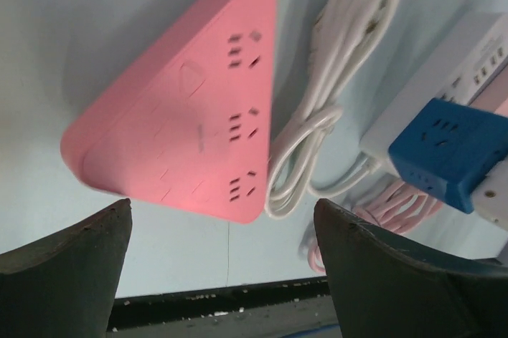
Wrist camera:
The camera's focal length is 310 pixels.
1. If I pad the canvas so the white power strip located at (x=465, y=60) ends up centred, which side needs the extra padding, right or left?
right
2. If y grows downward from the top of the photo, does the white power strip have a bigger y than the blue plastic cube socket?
no
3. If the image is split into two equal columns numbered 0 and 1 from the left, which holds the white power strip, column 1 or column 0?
column 1
